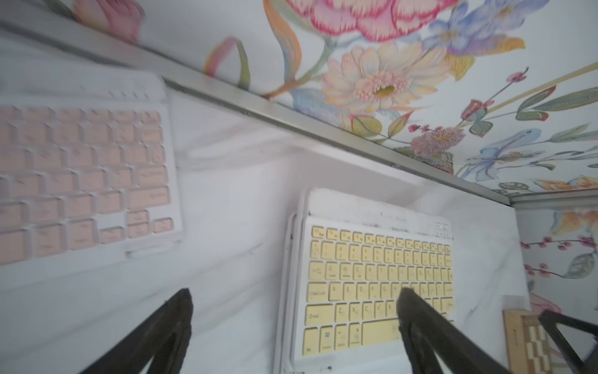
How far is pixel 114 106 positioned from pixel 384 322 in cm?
31.6

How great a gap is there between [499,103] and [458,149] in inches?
5.33

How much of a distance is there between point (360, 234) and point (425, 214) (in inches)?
4.68

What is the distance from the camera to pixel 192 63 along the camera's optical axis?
229 millimetres

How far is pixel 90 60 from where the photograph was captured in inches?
7.16

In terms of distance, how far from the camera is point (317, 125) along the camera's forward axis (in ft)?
0.989

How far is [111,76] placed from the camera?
0.175 metres

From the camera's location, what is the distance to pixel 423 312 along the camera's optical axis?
0.254 ft

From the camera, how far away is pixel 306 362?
0.173 m

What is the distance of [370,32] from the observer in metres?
0.187

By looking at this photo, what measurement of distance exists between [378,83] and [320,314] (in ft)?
0.779

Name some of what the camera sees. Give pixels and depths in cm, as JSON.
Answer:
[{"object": "brown-and-cream chessboard", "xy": [530, 343], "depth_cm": 41.1}]

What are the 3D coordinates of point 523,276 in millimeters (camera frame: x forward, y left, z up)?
(522, -569, -221)

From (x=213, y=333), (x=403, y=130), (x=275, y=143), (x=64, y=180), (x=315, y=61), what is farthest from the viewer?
(x=403, y=130)

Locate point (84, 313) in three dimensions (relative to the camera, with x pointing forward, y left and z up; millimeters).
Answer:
(147, 149, -86)

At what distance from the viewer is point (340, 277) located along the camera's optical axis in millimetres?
200

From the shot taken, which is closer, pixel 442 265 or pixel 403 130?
pixel 442 265

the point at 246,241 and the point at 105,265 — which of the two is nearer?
the point at 105,265
